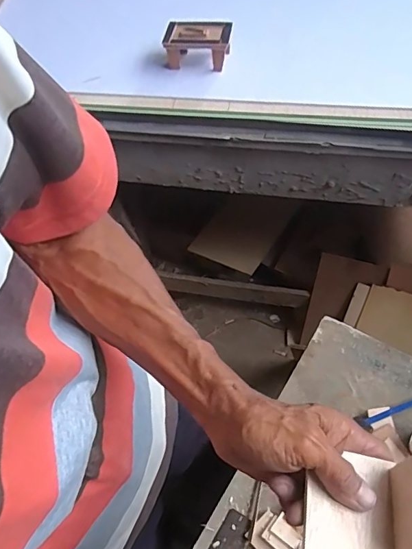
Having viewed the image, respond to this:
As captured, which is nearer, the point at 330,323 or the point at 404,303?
the point at 330,323

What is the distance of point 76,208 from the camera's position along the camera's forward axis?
326mm

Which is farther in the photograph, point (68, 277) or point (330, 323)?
point (330, 323)

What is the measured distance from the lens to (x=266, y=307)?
1350 mm

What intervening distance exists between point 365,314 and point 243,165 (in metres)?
0.537

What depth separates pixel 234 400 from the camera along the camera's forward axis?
28.8 centimetres

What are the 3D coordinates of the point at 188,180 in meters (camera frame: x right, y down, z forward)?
(-0.031, -0.183, 0.923)

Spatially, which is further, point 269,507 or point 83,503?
point 269,507

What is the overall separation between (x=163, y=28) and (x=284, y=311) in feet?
3.772

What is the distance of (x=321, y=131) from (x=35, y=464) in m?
0.660

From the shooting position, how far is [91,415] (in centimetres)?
32.7

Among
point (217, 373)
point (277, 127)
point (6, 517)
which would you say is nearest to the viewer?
point (6, 517)

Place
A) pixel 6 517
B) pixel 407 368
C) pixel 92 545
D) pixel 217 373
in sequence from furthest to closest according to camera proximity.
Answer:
1. pixel 407 368
2. pixel 92 545
3. pixel 217 373
4. pixel 6 517

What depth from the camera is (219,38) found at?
0.793 metres

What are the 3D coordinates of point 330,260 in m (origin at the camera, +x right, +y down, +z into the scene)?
(0.336, -0.034, 1.162)

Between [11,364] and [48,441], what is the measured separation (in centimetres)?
8.0

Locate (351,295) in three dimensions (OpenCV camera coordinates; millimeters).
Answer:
(393, 59, 1146)

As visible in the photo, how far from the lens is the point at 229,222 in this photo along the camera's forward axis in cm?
145.3

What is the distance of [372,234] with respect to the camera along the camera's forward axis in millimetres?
1432

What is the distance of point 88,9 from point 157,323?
1780mm

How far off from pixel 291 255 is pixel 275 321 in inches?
8.23

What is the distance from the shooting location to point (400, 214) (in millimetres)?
1401

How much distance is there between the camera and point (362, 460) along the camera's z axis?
0.281 metres
